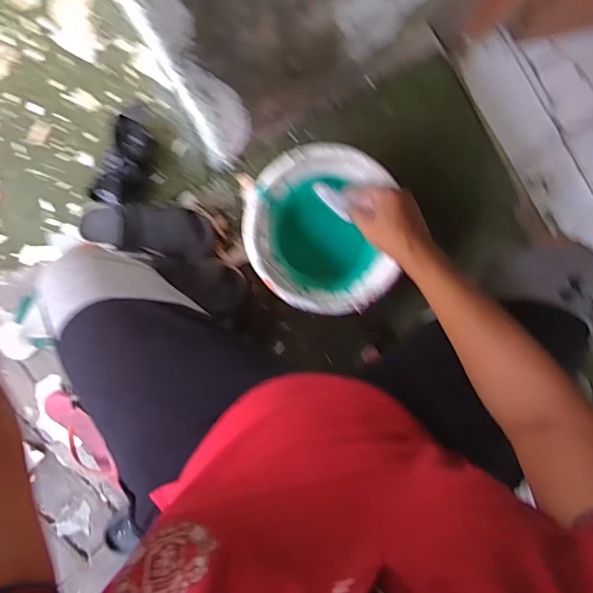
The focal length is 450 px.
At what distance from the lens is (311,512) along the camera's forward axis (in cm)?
31.0

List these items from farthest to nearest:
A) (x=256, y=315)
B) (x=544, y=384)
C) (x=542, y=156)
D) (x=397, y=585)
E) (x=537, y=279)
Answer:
(x=542, y=156), (x=256, y=315), (x=537, y=279), (x=544, y=384), (x=397, y=585)

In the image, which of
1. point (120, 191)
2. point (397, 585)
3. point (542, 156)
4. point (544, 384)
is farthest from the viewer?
point (542, 156)

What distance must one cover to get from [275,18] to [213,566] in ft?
1.59

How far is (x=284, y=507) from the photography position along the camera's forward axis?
320 mm

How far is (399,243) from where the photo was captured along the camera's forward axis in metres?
0.54

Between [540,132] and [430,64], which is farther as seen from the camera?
[540,132]

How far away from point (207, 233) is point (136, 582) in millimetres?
607

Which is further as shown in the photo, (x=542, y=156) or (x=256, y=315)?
(x=542, y=156)

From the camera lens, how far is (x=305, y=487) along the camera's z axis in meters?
0.34

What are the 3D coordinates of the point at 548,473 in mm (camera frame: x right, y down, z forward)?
(223, 157, 399)

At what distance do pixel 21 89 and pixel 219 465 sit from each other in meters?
0.82

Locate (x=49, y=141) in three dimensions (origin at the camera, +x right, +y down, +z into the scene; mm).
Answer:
(-456, -286, 830)

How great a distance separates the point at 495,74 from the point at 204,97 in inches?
25.37

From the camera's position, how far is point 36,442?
90.4 cm

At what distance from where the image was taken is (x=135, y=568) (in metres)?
0.26

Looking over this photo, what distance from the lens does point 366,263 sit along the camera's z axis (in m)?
0.78

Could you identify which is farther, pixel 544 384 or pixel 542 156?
pixel 542 156

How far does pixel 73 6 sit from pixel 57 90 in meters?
0.15

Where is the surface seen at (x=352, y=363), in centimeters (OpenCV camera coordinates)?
(10.6, 12.6, 85.0)

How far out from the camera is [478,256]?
2.842ft

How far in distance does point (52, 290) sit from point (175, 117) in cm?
38.2

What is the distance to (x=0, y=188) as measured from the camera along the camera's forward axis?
0.84 metres
